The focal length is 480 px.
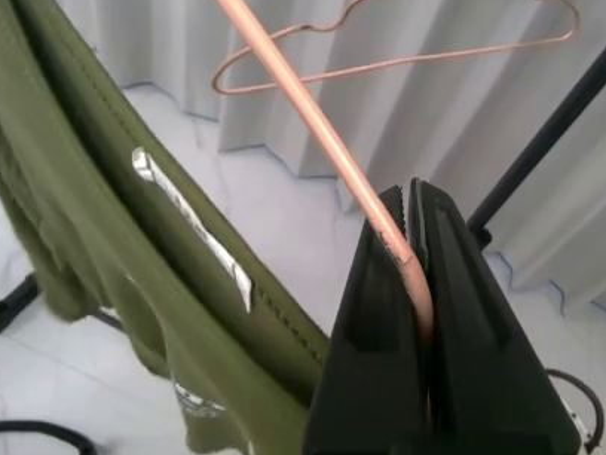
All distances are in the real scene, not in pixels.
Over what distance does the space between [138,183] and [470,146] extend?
1.219 metres

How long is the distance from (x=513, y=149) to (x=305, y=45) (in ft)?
1.973

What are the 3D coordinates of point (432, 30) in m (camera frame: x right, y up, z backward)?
(0.282, 0.428, -1.004)

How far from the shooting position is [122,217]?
0.158 meters

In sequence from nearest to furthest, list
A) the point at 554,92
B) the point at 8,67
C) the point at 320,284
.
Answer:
the point at 8,67 → the point at 554,92 → the point at 320,284

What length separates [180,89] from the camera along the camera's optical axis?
4.959 feet

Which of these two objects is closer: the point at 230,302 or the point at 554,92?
the point at 230,302

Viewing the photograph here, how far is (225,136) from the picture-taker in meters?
1.472

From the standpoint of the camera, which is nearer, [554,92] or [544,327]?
[554,92]

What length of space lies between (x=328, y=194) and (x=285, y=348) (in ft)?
4.538

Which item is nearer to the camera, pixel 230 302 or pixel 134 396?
pixel 230 302

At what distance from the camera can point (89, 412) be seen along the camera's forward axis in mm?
1043

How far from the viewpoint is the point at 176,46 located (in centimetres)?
140.2

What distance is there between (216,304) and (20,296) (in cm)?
113.5

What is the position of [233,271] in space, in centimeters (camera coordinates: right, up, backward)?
(-1.8, -1.2, -13.2)

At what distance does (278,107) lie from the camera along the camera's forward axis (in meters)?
1.405

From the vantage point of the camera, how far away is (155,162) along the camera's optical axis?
146mm

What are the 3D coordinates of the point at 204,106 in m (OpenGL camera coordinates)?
(-0.300, 0.374, -1.524)

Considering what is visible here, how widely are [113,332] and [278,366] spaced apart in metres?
1.101

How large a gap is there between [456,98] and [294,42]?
17.17 inches

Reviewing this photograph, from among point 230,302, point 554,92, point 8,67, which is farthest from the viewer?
point 554,92

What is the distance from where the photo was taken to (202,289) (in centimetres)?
14.6

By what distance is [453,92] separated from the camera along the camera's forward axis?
1114 millimetres
